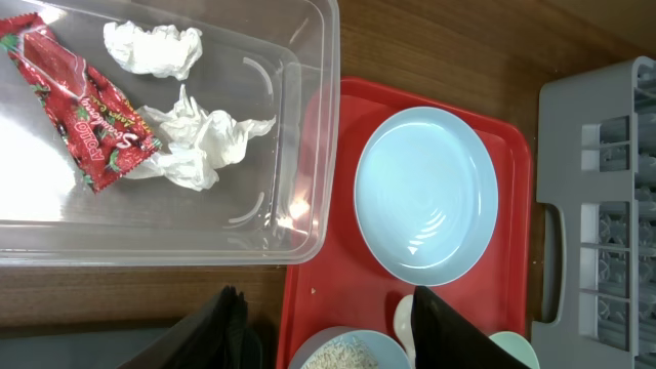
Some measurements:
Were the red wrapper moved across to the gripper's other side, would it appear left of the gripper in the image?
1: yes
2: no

2: no

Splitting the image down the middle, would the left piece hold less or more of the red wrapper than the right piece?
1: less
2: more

2: more

